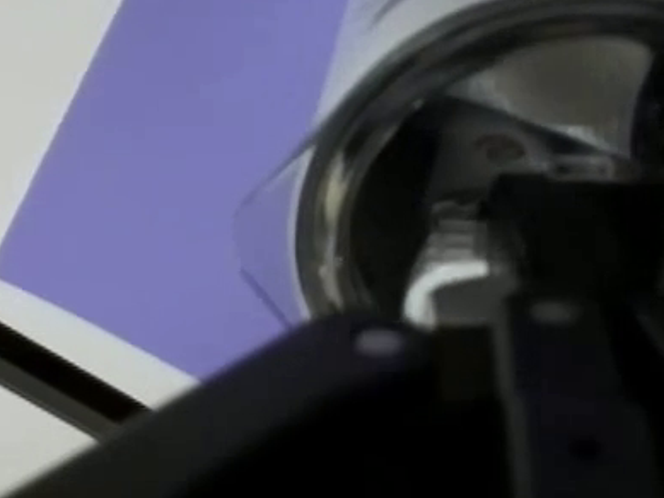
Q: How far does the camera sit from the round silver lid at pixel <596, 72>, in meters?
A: 0.17
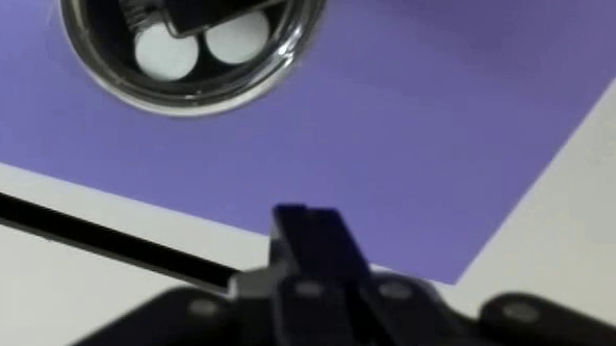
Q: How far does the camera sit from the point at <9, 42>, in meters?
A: 0.32
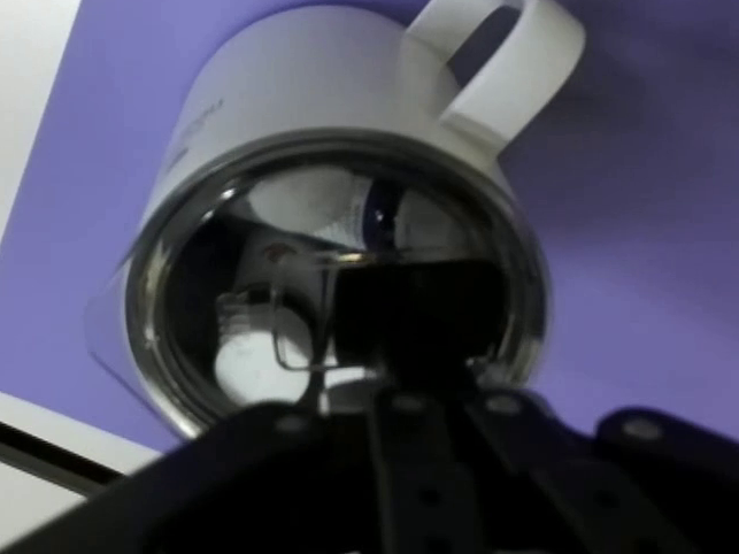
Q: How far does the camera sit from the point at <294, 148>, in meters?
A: 0.15
